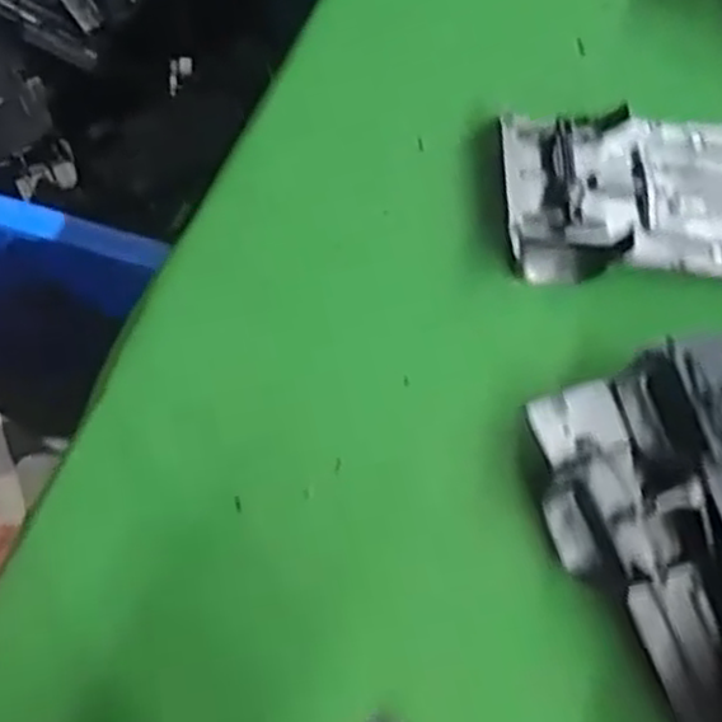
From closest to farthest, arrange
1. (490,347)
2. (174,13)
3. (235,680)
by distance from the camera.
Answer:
(235,680) < (490,347) < (174,13)

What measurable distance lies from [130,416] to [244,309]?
0.204ft

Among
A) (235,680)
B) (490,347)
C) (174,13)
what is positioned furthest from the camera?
(174,13)

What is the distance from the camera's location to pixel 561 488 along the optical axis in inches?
13.72

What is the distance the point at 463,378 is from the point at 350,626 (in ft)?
0.331

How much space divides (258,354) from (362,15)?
164 mm

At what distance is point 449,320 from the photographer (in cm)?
37.1

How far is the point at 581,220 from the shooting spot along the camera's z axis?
374mm

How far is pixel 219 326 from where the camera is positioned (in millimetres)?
349

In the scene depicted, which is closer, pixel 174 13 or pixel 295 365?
pixel 295 365

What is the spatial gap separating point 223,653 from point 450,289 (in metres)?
0.165

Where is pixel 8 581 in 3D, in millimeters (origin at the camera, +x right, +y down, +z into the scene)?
(-127, 77, 313)

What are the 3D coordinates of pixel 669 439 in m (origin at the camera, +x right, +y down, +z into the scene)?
(0.111, 0.025, 0.362)

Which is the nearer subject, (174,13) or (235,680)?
(235,680)

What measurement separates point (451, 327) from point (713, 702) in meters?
0.147

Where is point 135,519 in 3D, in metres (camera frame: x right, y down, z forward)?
(-0.084, 0.057, 0.327)

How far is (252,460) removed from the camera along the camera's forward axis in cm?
33.9

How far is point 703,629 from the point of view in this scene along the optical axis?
13.45 inches

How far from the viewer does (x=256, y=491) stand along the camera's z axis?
337 millimetres

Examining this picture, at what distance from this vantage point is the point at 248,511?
33.5cm

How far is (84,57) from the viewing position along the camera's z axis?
757 mm

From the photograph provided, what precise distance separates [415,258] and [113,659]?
0.191 m

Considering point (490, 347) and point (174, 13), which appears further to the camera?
point (174, 13)
